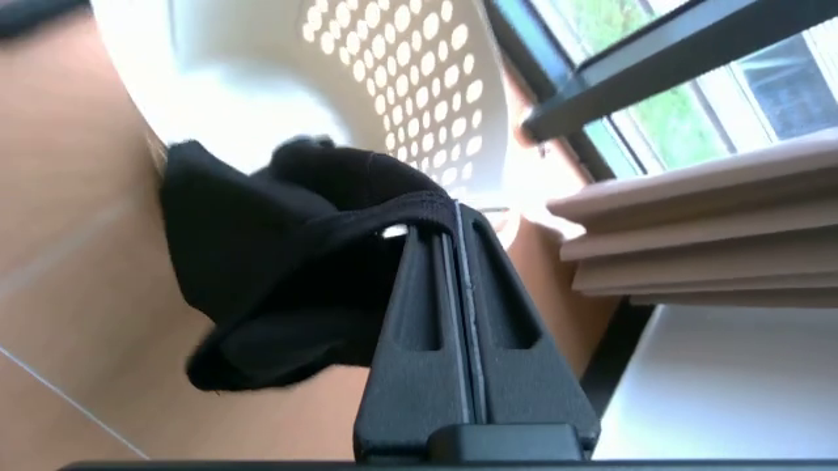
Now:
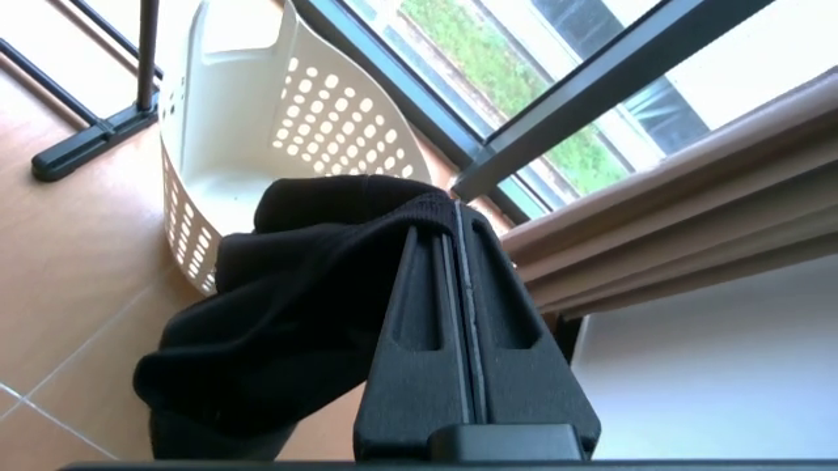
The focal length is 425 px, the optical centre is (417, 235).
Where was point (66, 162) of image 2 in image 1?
[25, 13]
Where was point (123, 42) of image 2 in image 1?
out of view
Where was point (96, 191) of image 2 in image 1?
[67, 62]
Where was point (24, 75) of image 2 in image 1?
out of view
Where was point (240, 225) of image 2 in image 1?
[250, 134]
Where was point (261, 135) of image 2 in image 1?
[288, 17]
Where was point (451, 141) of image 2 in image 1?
[534, 62]
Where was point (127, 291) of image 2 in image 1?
[99, 198]
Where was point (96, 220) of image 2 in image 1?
[65, 102]
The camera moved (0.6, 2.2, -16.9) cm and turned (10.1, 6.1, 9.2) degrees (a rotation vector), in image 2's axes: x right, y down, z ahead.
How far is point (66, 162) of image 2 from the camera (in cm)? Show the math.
In image 1: (25, 13)
Lens distortion: small
Corrected for the turn = (25, 13) rotated by (-10.1, -6.1, -9.2) degrees = (-65, 152)
Disparity in x = -65 - 66 = -131 px
Pixels from centre = -65 - 417 = -482 px
Depth = (focal length × move right - pixels from centre × move ahead) / disparity = (425 × 0.6 - (-482) × (-16.9)) / (-131) = (255 - 8145.8) / (-131) = -7890.8 / (-131) = 60.2 cm
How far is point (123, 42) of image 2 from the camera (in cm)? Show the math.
In image 1: out of view, so can't triangulate
Estimated depth ≈ 68.9 cm
